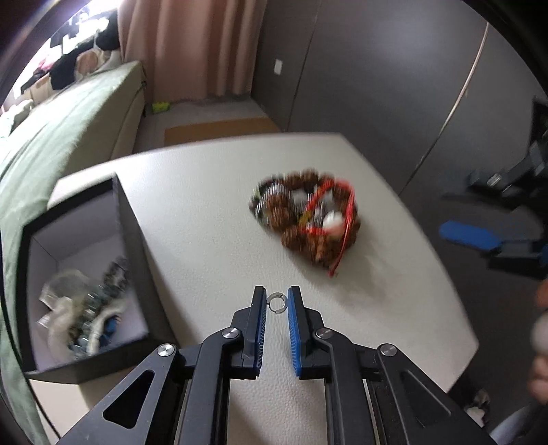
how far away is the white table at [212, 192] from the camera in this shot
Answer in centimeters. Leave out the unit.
18.5
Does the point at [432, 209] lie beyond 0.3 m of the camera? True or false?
True
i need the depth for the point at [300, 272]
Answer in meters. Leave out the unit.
0.155
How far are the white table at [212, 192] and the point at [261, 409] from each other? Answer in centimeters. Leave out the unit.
17.8
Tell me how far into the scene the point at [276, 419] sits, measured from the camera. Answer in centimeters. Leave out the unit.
9.3
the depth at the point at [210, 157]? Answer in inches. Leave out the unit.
8.4
